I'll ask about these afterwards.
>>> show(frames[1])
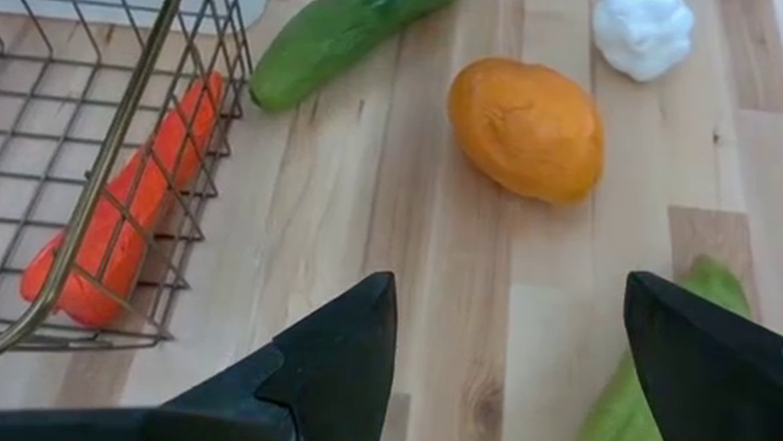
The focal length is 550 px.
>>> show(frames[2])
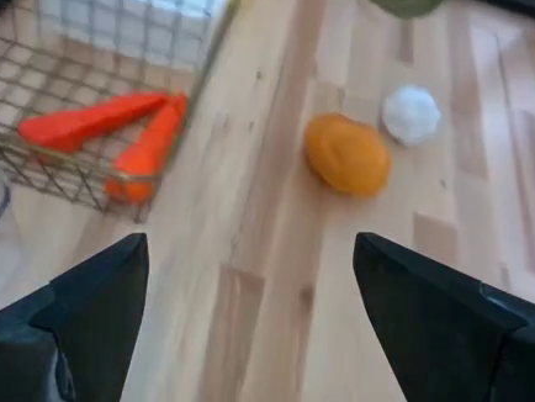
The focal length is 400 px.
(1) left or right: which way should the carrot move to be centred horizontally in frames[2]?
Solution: Right.
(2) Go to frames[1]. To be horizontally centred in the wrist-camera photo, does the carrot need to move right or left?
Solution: Right.
